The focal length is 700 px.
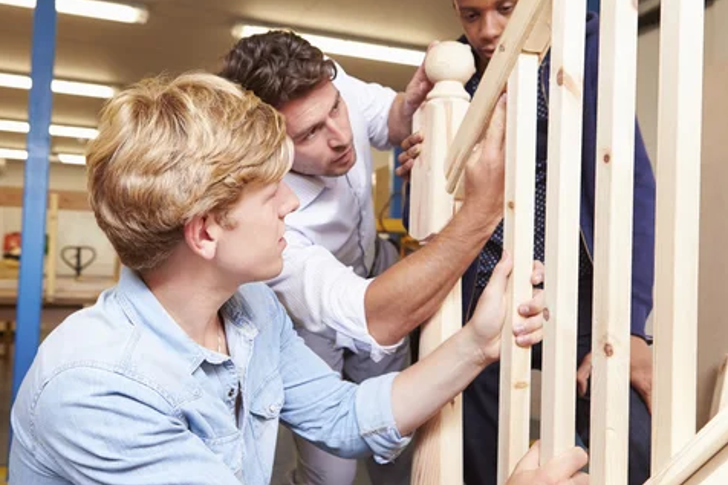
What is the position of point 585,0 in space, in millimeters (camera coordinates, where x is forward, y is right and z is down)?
(1021, 321, -351)

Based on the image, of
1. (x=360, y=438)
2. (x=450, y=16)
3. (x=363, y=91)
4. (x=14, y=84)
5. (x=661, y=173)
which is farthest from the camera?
(x=14, y=84)

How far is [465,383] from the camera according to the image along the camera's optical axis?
121cm

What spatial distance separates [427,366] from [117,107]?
2.14ft

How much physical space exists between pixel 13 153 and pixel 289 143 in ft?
45.4

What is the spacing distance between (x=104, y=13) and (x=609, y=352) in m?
5.94

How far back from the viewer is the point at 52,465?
3.17ft

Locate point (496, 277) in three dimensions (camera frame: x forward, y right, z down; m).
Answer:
(1.15, 0.22, 0.06)

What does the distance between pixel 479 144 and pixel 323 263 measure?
1.56 ft

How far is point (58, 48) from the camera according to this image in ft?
22.9

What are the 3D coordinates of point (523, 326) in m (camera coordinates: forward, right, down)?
(1.12, 0.25, 0.13)

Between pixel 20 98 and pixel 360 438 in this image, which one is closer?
pixel 360 438

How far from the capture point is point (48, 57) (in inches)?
124

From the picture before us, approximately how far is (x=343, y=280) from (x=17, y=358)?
2.24 m

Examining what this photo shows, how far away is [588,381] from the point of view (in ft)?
4.85

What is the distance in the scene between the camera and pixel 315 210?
1.82 meters

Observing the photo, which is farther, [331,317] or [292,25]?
[292,25]

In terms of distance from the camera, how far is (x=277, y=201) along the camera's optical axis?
1095 millimetres

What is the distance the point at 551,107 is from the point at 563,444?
0.50 meters

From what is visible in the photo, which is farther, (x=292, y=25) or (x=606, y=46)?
(x=292, y=25)

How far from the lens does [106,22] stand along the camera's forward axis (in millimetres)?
6151

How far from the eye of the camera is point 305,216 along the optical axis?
5.92ft

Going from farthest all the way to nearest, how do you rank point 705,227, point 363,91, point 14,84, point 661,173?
1. point 14,84
2. point 705,227
3. point 363,91
4. point 661,173
